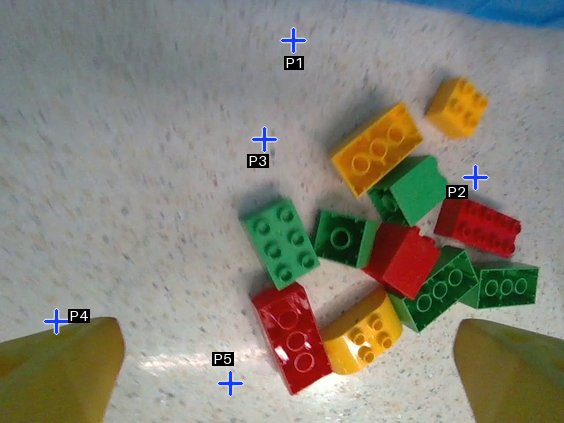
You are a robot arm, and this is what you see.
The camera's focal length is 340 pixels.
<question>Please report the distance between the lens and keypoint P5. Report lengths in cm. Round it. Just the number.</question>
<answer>23</answer>
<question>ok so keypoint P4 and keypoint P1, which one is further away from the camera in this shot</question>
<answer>keypoint P1</answer>
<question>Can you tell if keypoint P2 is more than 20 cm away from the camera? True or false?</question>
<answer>True.</answer>
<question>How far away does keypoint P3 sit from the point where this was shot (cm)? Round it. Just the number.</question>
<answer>22</answer>
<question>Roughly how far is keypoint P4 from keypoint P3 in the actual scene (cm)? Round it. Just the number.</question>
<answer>16</answer>
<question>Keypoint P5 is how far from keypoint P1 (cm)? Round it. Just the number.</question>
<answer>23</answer>
